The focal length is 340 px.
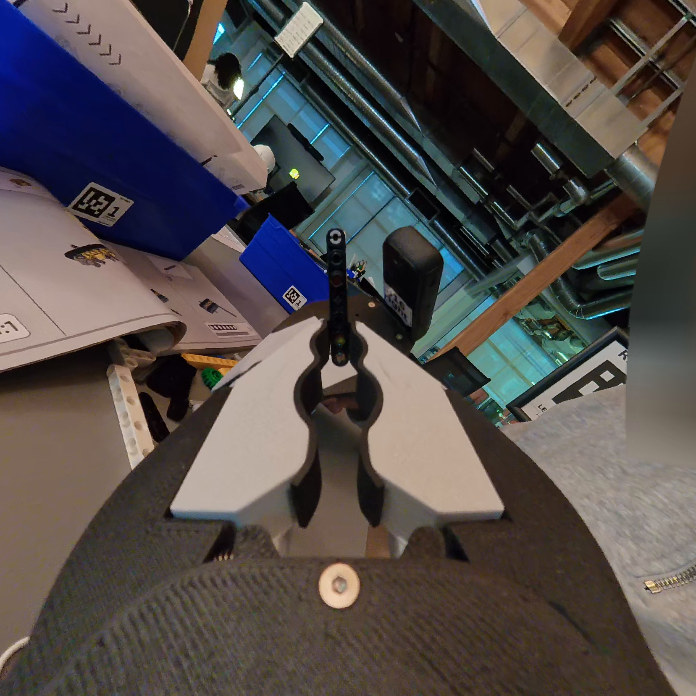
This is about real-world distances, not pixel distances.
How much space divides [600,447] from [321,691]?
350 mm

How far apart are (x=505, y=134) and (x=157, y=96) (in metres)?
4.542

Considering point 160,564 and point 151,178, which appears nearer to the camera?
point 160,564

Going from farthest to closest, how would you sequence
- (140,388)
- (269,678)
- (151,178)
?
(151,178) > (140,388) > (269,678)

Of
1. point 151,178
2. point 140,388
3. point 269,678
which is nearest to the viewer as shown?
point 269,678

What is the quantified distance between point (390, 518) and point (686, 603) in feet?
0.766

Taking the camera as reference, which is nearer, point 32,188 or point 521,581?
point 521,581

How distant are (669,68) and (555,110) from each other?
88.1 centimetres

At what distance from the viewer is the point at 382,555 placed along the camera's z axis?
0.294m

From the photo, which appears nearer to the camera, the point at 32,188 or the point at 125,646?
the point at 125,646

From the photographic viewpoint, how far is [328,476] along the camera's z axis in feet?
0.949

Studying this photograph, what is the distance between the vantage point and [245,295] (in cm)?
50.6

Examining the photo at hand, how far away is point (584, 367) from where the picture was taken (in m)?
0.804

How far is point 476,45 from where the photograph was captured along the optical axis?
2.475 m

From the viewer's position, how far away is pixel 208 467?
7.1 centimetres

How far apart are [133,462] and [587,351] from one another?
937 mm

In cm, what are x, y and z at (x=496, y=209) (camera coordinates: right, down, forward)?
(190.9, -176.0, 443.6)

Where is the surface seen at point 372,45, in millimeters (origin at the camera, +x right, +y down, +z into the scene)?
(307, -3847, 4445)

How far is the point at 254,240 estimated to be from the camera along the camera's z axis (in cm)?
63.5

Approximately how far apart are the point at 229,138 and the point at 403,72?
532.2 cm

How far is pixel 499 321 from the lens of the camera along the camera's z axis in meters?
2.994

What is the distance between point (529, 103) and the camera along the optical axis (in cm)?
247.7

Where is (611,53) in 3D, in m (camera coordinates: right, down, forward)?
(1.991, -2.208, 2.639)
